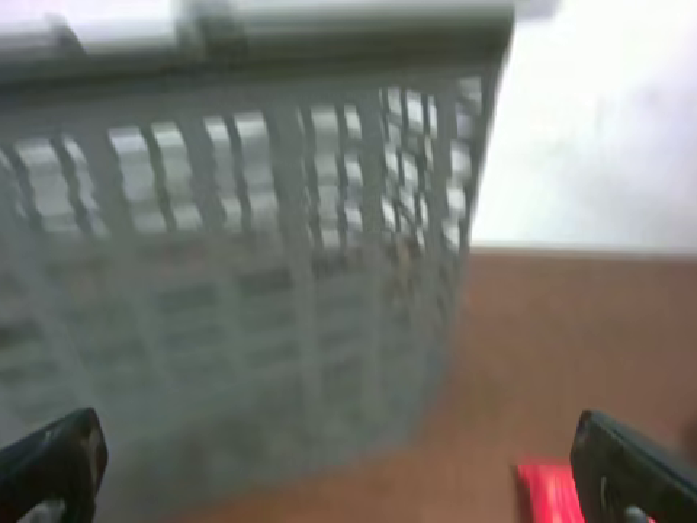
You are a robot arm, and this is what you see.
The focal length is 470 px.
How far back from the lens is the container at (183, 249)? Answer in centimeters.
Looks like 19.1 centimeters.
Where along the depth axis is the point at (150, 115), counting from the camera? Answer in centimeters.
Depth: 15.9 centimeters.
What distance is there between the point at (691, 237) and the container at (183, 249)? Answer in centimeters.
~60.8 centimeters
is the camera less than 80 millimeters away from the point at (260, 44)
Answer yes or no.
No
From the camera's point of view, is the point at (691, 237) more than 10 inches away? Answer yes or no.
Yes
